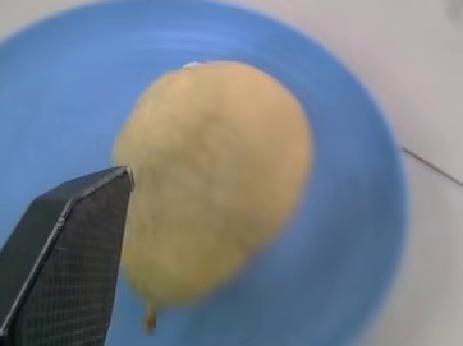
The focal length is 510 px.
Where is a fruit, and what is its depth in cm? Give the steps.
Location: (212, 173)
Edges: (204, 63), (223, 282)
Size in the image = √((223 - 204)² + (282 - 63)²) = 220 px
Real size ≈ 7.9 cm
Depth = focal length · real size / size in the image = 510 · 7.9 / 220 = 18.3 cm
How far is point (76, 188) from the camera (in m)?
0.083
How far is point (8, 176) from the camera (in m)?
0.202
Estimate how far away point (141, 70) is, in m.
0.247
